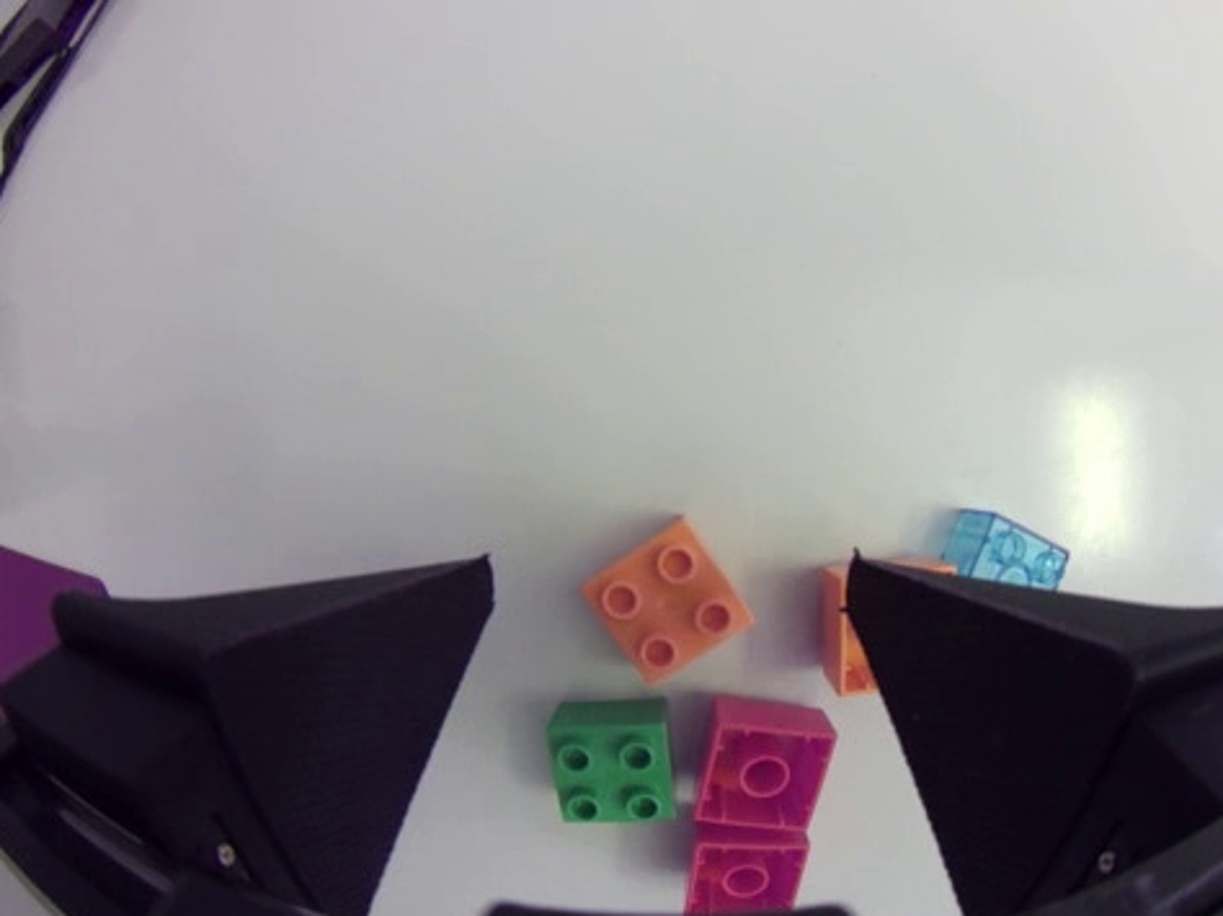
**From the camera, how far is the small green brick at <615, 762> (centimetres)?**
13.3 centimetres

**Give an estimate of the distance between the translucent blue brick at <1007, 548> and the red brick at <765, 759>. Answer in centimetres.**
8.5 centimetres

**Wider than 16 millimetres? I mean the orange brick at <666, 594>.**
yes

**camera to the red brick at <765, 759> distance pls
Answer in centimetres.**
13.4 centimetres

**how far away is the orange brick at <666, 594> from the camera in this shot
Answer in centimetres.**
13.9 centimetres

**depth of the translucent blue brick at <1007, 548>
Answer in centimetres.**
13.4 centimetres

